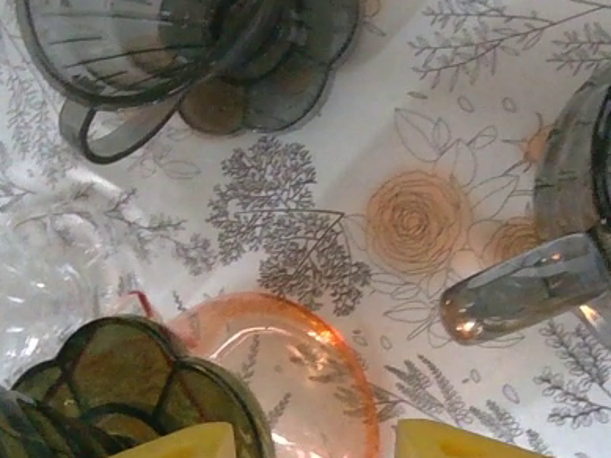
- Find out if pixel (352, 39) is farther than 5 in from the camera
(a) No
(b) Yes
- (b) Yes
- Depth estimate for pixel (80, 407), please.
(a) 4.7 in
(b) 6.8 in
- (b) 6.8 in
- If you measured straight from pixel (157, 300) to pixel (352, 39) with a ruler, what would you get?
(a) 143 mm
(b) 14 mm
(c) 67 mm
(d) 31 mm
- (a) 143 mm
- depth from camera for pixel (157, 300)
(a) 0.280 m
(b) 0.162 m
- (a) 0.280 m
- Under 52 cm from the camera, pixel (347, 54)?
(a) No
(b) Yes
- (b) Yes
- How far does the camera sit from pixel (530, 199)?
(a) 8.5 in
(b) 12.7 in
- (a) 8.5 in
